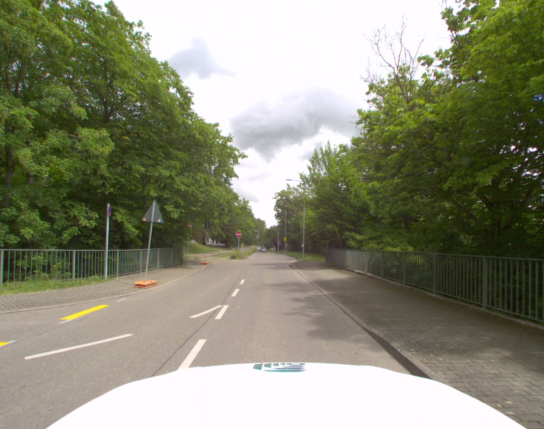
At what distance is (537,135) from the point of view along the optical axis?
5.51 meters

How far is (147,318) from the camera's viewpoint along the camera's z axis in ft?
21.2

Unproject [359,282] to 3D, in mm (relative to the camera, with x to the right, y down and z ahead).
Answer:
(3323, 2554, 11940)

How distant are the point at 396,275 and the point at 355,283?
1450mm

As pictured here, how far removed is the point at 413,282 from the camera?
9.81m

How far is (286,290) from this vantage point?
10697mm

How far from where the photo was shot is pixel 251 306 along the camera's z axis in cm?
785

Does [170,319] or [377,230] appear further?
[377,230]

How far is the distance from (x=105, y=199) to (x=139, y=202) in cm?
212

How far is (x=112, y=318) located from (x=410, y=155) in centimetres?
763

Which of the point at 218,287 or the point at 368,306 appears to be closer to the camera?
the point at 368,306

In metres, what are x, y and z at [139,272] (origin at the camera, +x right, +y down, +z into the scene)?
(-6.20, 2.69, 14.91)

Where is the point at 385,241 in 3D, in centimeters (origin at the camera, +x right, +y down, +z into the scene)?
(607, 148, 1705)

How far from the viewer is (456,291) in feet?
24.7

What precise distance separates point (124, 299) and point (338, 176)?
13709mm

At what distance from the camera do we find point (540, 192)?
7.35 metres

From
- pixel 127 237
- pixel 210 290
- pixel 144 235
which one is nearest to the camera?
pixel 210 290

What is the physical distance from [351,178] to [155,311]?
14.3m

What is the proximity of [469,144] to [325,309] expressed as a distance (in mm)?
4364

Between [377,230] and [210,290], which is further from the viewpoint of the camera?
[377,230]

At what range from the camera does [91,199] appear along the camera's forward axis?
15.3 metres

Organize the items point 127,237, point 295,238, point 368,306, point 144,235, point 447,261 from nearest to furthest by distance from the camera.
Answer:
point 368,306, point 447,261, point 127,237, point 144,235, point 295,238

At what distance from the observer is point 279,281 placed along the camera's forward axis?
13044mm
